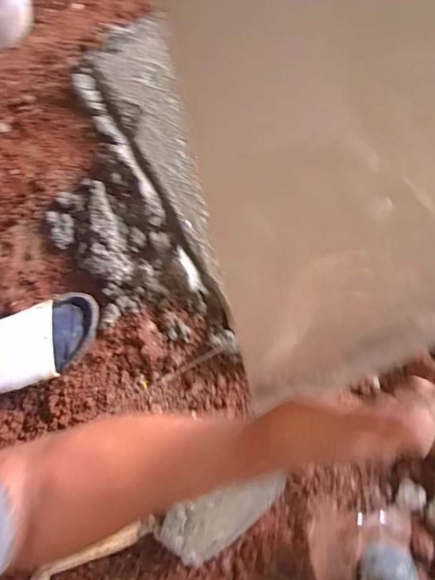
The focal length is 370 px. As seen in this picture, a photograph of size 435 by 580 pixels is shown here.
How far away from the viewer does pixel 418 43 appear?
131.7 centimetres

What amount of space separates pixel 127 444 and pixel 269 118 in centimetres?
79.1

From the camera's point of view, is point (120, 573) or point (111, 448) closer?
point (111, 448)

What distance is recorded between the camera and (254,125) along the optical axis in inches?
34.47

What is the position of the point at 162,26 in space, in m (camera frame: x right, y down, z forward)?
(-0.113, -0.545, 0.661)

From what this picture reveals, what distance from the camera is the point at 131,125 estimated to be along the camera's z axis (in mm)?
623

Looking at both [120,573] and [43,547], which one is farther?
[120,573]

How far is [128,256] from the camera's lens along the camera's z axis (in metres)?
0.601

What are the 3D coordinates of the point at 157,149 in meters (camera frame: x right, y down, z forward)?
(-0.106, -0.252, 0.607)

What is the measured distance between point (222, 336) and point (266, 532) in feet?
0.761

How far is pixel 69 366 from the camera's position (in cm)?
57.2

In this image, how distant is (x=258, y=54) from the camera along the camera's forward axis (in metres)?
0.757

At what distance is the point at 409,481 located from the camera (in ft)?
1.786

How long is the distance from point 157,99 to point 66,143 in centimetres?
19.0

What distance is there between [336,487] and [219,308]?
26.8 centimetres

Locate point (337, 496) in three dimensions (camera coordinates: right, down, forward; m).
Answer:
(0.150, 0.245, 0.540)

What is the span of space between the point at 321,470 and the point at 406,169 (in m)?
0.670

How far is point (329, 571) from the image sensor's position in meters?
0.505

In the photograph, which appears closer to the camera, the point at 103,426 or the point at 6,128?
the point at 103,426

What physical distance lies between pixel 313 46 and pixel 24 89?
0.612 metres

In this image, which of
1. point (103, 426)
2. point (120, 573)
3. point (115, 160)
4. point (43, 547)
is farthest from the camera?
point (115, 160)

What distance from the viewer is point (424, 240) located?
67.5 cm

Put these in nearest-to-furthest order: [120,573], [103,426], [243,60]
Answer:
1. [103,426]
2. [120,573]
3. [243,60]
